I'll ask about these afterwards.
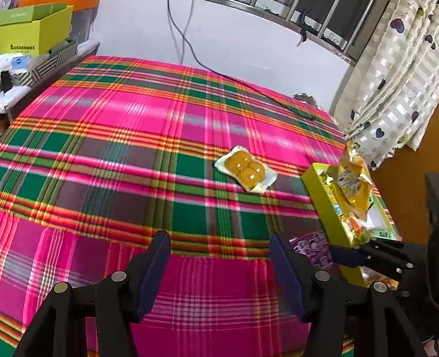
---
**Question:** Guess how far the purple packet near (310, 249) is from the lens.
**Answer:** 6.7 inches

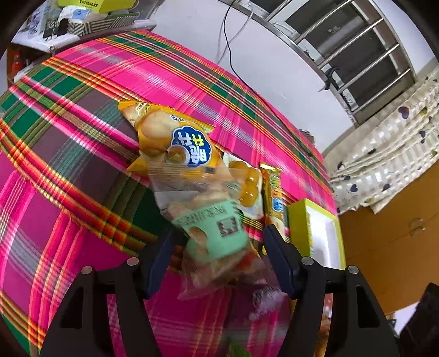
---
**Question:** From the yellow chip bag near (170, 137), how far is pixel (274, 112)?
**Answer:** 16.4 inches

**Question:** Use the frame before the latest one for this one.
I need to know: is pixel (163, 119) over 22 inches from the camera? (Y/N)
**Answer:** N

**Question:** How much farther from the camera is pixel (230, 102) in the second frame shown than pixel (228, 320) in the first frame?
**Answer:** 6.1 inches

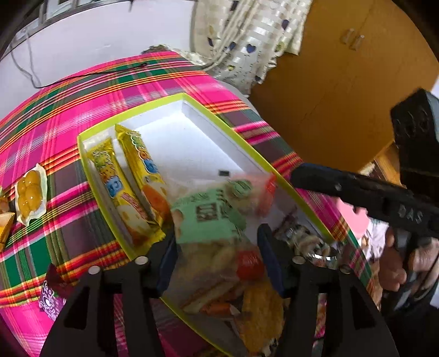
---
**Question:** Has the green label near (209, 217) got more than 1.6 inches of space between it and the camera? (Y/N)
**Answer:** Y

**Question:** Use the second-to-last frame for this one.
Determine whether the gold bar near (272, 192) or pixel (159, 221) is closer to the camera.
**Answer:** pixel (159, 221)

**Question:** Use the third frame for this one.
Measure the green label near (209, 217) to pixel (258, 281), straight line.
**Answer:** 2.2 inches

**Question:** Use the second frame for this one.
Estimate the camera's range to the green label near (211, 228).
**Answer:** 3.9 inches

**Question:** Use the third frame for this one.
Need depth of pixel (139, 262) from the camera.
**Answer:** 2.8 inches

